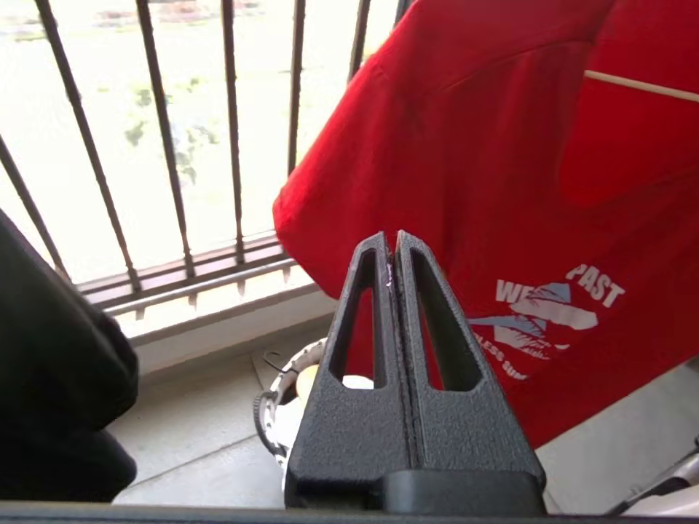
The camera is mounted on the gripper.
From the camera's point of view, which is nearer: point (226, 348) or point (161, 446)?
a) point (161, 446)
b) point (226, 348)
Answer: a
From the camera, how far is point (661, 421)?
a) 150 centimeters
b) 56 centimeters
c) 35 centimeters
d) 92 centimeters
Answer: a
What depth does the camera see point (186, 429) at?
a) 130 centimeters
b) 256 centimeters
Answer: a
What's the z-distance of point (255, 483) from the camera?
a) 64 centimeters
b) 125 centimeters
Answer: b
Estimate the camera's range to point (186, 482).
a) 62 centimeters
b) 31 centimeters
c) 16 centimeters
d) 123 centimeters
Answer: d
